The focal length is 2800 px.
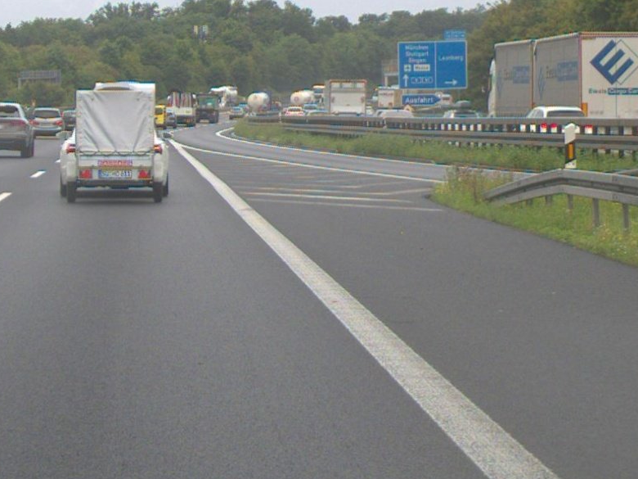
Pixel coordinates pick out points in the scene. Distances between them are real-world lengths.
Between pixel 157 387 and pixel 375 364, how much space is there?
6.73 feet

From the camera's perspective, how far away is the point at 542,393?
15309 mm

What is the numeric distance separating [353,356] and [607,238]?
47.7 feet

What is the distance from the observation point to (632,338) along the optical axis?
1892cm

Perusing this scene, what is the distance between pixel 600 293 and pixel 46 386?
867 cm

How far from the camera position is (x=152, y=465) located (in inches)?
475

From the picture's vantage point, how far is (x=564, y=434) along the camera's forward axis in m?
13.4

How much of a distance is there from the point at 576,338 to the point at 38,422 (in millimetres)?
6102

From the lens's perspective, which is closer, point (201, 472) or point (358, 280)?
point (201, 472)

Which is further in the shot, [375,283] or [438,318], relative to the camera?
[375,283]

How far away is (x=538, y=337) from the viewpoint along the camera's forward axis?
61.8ft

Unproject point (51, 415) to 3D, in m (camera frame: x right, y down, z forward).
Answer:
(-1.33, 0.87, 13.92)

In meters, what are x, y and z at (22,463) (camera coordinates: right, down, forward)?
(-1.27, 0.96, 12.06)

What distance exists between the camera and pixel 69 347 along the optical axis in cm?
1773

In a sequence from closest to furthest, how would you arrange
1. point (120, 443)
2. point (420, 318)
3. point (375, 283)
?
point (120, 443), point (420, 318), point (375, 283)

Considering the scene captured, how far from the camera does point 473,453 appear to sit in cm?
1243

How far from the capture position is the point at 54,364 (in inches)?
649

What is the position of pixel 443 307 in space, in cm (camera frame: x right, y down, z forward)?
(94, 51, 2139)

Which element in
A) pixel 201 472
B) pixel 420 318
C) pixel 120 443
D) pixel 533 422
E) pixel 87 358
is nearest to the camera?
pixel 201 472

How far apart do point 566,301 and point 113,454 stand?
10417mm

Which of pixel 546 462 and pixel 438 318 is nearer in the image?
pixel 546 462

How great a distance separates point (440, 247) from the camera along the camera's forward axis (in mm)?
30383

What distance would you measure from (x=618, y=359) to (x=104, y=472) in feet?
21.3
